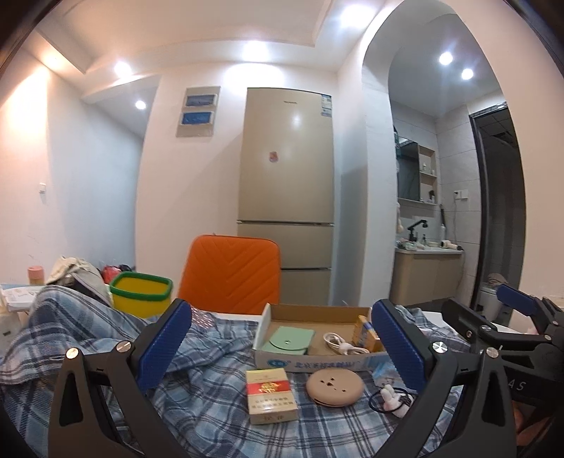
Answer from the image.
What's the range from the camera to the spot at (452, 294)?
Answer:
1.45 metres, roughly.
Locate the round beige case with one point.
Answer:
(335, 387)
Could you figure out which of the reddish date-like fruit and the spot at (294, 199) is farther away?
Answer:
I can't answer that: there isn't a reddish date-like fruit in the photo.
